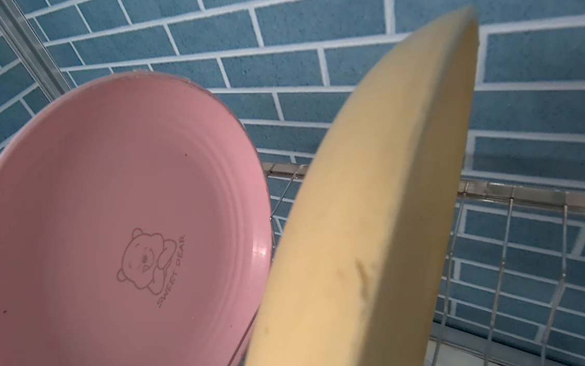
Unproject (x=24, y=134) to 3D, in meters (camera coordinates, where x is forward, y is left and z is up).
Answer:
(0.122, 0.102, 0.017)

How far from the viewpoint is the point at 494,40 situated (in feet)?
0.901

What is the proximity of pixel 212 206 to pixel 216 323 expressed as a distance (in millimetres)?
79

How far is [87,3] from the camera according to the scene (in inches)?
17.10

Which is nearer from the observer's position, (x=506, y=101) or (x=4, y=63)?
(x=506, y=101)

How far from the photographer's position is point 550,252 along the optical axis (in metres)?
0.366

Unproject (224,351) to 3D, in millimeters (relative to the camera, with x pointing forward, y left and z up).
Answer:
(236, 49, -113)

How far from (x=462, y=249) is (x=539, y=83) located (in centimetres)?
19.2

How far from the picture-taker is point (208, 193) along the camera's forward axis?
23.9 centimetres

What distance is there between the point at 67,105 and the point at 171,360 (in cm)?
15.7

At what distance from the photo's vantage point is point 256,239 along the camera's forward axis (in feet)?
0.866

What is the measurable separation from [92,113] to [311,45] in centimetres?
23.0

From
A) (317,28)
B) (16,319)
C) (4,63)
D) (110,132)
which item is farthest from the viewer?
(4,63)

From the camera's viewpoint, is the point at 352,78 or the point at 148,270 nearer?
the point at 148,270

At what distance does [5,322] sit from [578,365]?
57.9 cm

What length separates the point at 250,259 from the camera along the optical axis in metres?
0.262

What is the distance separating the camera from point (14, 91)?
0.533m

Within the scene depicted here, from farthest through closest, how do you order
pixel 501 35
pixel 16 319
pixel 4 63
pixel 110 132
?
1. pixel 4 63
2. pixel 501 35
3. pixel 110 132
4. pixel 16 319

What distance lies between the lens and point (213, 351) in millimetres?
232

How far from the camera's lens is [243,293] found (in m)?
0.256

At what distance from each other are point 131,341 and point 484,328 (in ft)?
1.522

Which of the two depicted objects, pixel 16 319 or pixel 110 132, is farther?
pixel 110 132

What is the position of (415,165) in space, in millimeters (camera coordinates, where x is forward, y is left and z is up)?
(67, -22, 3)
